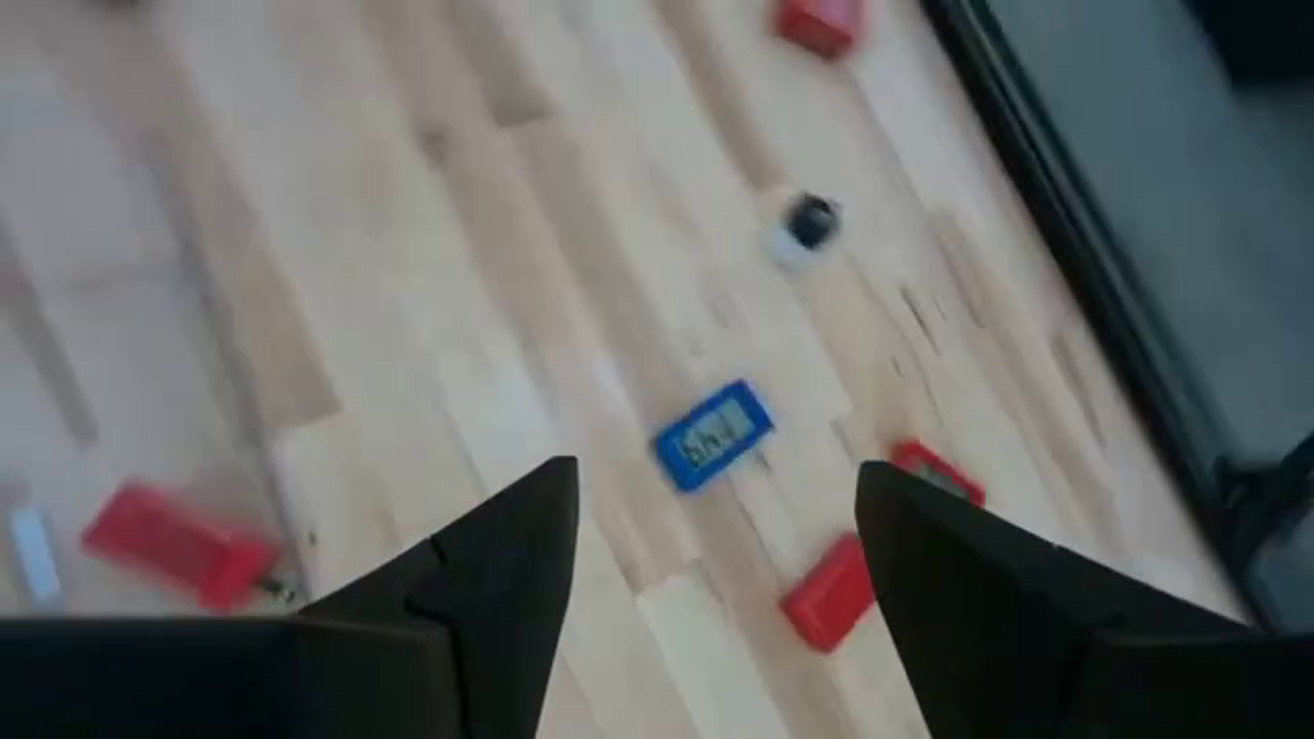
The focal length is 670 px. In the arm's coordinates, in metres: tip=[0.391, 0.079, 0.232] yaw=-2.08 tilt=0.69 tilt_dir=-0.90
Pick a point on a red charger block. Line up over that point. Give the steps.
Red charger block: at (152, 534)
Where the gripper would land: (529, 535)
Offset right in the image ≈ -0.144 m
Offset up in the image ≈ -0.005 m
Image right, in the arm's axes = (cos(yaw), sin(yaw)) = (cos(-2.08), sin(-2.08)) = (-0.487, -0.873)
Image up, in the arm's axes = (-sin(yaw), cos(yaw)) = (0.873, -0.487)
Move = offset right · image right + offset up · image up = -0.144 · (-0.487, -0.873) + (-0.005) · (0.873, -0.487) = (0.066, 0.128) m
Target = tip + move = (0.391, 0.079) + (0.066, 0.128) = (0.457, 0.207) m
Length of the move = √(0.066² + 0.128²) = 0.144 m
Lined up to begin with (within 0.02 m)? 0.144 ≥ 0.02, so no
